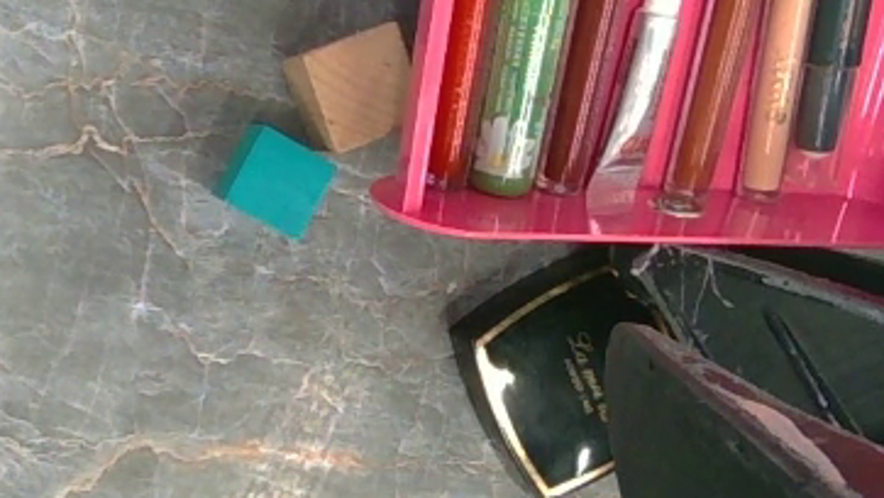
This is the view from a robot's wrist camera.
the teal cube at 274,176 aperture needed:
0.029 m.
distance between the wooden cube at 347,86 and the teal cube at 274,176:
0.033 m.
